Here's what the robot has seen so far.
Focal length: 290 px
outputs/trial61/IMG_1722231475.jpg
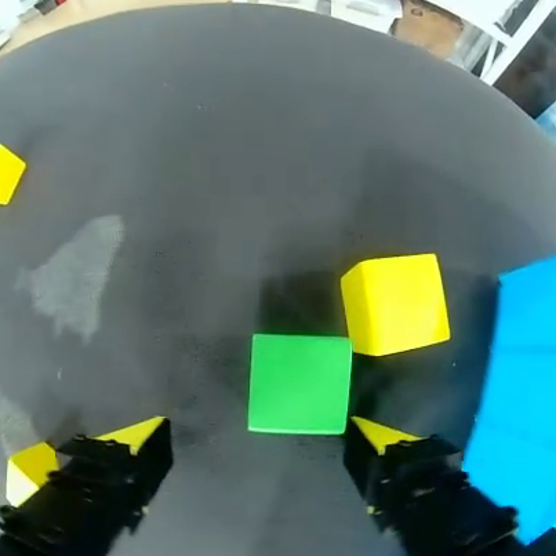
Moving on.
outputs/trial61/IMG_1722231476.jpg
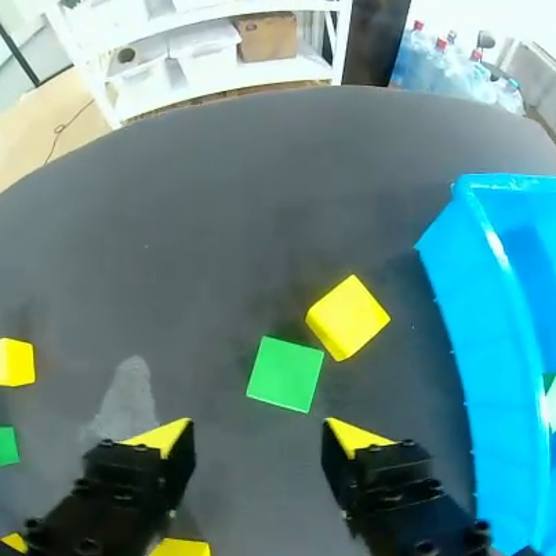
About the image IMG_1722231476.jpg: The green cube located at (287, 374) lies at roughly 127 millimetres from the camera.
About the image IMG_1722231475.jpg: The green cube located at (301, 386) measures 29 millimetres across.
